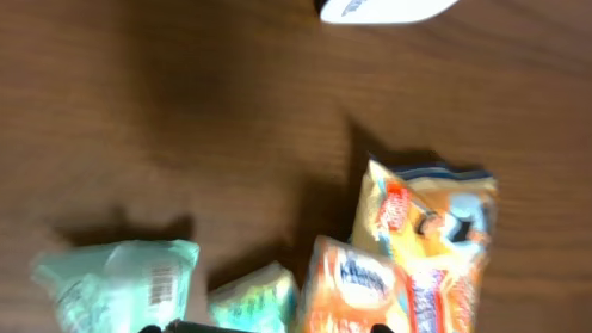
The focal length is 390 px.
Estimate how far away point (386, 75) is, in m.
0.26
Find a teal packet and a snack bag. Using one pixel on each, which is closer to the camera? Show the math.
Teal packet: at (117, 284), depth ~ 19.8 cm
Snack bag: at (252, 303), depth ~ 22.5 cm
Compare the depths: 19.8 < 22.5
Closer: teal packet
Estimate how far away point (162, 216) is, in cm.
23.3
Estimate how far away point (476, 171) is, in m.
0.30
